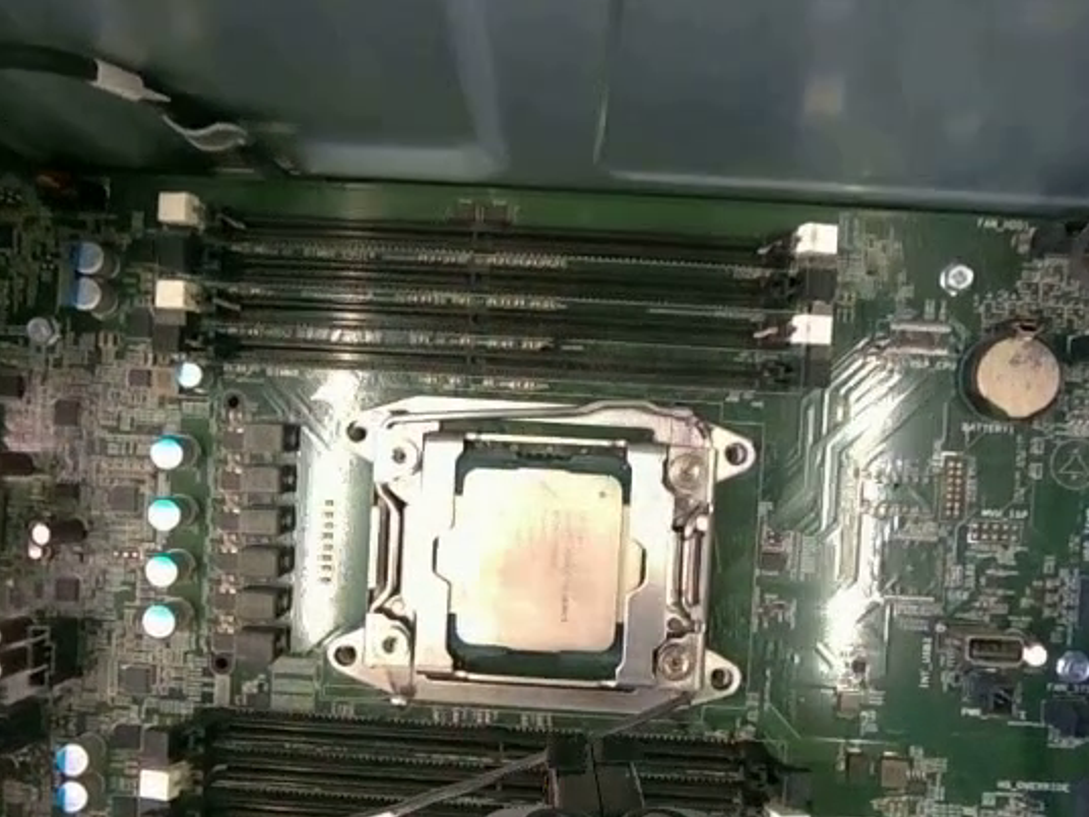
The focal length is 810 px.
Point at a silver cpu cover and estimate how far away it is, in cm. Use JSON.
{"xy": [541, 531], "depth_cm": 19.3}
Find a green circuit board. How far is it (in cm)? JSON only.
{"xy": [907, 527], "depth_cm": 20.0}
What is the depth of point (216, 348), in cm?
19.4
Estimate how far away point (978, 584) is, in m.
0.200
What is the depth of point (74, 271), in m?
0.202
